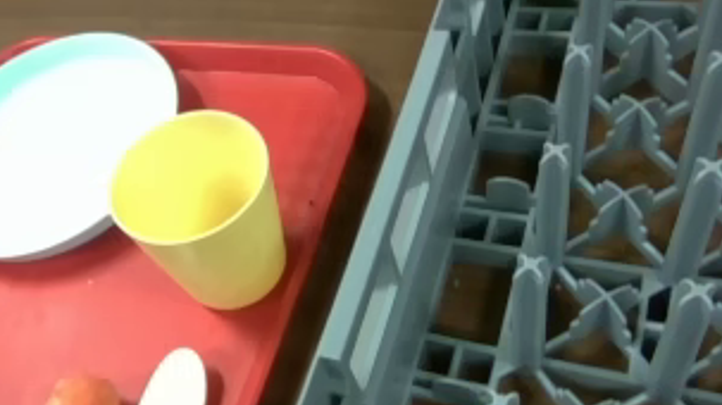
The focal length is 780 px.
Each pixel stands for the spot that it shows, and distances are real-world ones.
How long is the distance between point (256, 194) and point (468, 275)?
0.113m

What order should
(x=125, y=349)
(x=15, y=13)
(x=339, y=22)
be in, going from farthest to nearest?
(x=15, y=13)
(x=339, y=22)
(x=125, y=349)

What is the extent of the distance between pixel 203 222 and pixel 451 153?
127 mm

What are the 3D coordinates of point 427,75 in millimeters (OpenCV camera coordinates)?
(26, -53, 336)

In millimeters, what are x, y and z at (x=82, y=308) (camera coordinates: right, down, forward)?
(-155, 59, 412)

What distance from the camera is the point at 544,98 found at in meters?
0.431

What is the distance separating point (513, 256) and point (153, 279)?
0.619ft

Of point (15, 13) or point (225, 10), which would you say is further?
point (15, 13)

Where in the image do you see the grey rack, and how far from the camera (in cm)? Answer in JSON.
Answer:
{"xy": [718, 165], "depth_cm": 29.2}

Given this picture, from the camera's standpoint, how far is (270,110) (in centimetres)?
47.5

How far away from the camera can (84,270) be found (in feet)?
1.397

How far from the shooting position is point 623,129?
395 millimetres

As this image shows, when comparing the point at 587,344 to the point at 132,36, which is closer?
the point at 587,344

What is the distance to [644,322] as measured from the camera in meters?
0.344

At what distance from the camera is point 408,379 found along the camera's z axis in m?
0.343

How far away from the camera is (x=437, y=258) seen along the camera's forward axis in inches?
14.32

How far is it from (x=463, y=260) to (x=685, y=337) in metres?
0.119

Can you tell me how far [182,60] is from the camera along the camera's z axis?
0.510 metres
